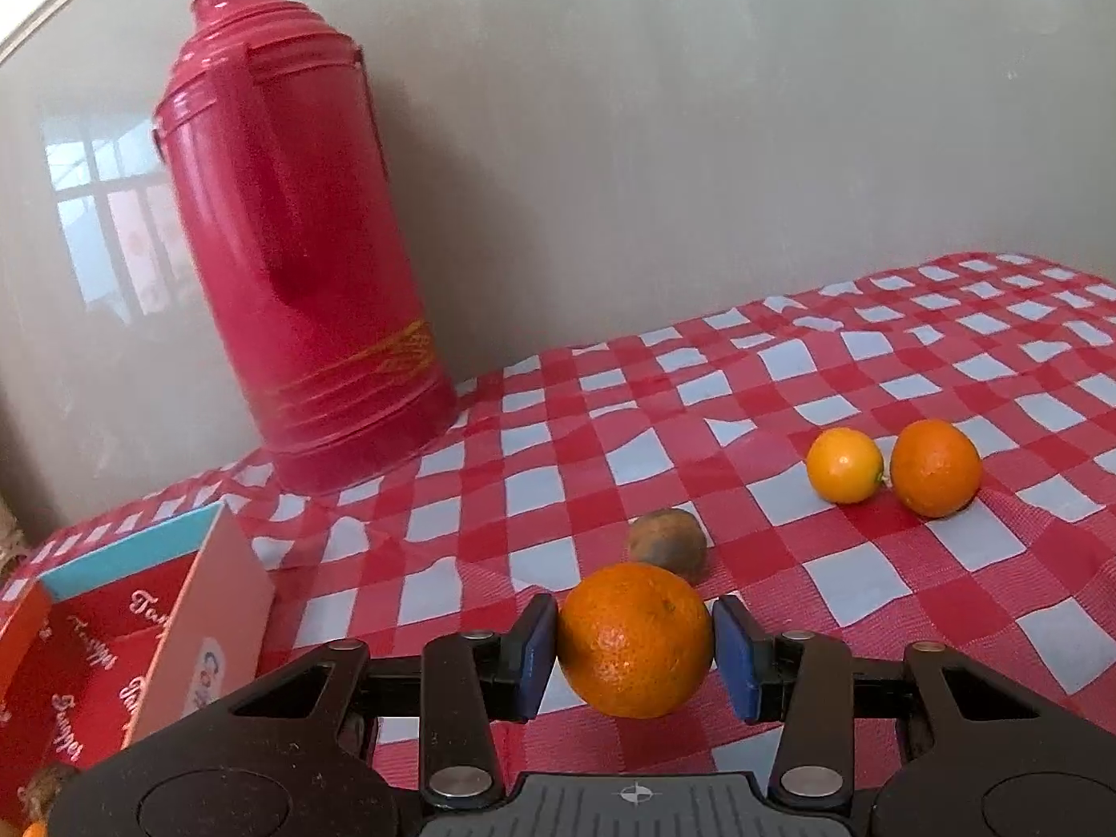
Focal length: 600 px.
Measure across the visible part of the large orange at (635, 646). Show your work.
Real size ≈ 3.8 cm
Endpoints: (635, 561), (635, 719)
Size in pixels = 719 − 561 = 158 px
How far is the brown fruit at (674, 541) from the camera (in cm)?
21.7
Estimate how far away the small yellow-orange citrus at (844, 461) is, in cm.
24.6
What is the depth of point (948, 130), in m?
0.455
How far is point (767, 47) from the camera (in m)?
0.402
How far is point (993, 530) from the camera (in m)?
0.205
